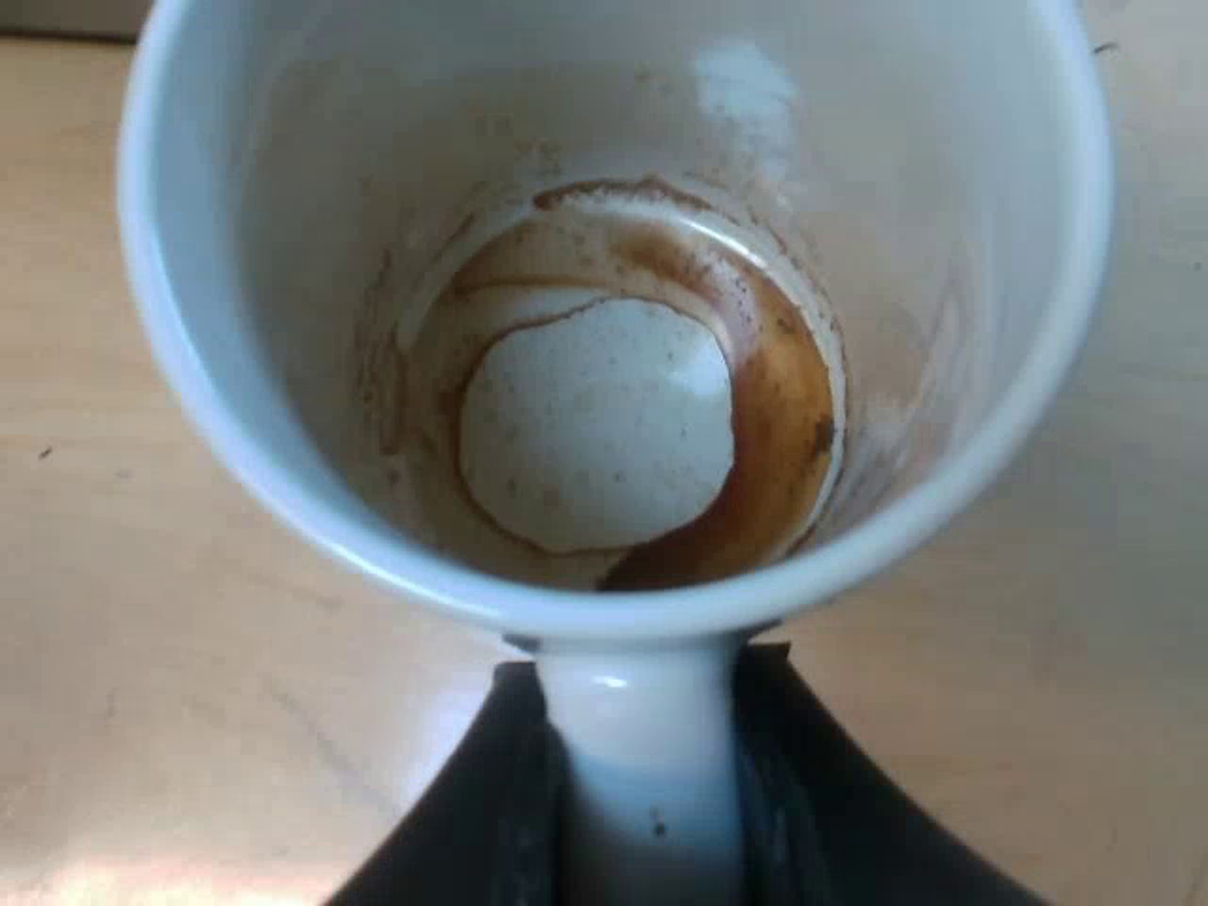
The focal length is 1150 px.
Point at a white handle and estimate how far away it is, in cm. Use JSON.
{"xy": [652, 822], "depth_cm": 9.7}
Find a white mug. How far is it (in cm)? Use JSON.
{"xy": [916, 151], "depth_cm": 12.5}
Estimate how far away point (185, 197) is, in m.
0.099
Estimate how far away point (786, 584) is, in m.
0.087
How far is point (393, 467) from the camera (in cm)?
14.9
